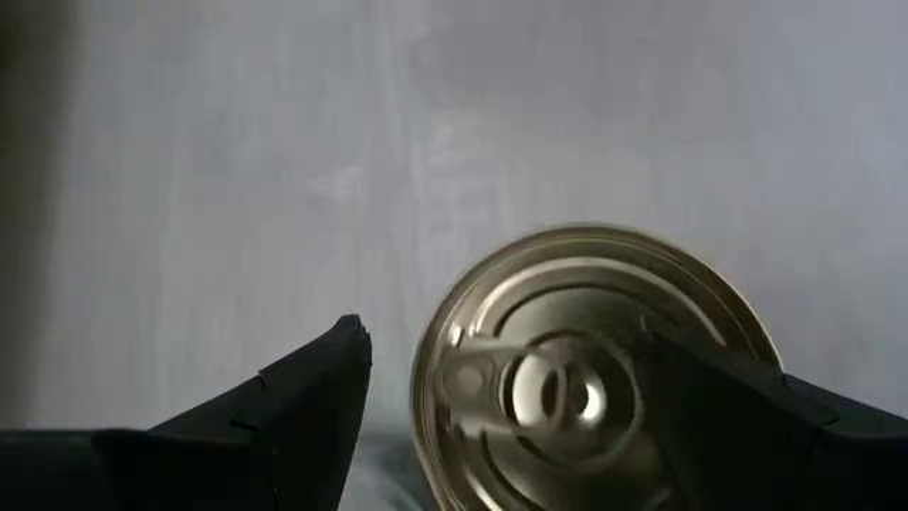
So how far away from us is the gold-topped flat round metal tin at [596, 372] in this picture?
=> From the lens, the gold-topped flat round metal tin at [596, 372] is about 11.0 cm away.
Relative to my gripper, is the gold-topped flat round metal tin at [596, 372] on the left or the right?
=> Measured against the claw, the gold-topped flat round metal tin at [596, 372] lies right.
